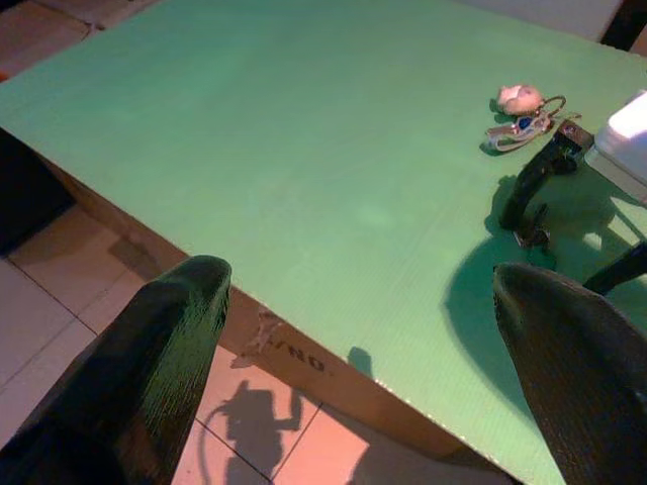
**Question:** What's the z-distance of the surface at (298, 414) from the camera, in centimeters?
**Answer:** 73.2 centimeters

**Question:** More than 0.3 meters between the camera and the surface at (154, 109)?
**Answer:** yep

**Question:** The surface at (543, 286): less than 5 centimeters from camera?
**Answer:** nope

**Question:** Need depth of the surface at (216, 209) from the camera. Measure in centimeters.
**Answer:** 30.4 centimeters

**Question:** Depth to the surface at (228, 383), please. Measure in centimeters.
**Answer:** 75.4 centimeters

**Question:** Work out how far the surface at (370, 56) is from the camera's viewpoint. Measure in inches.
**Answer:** 16.8 inches

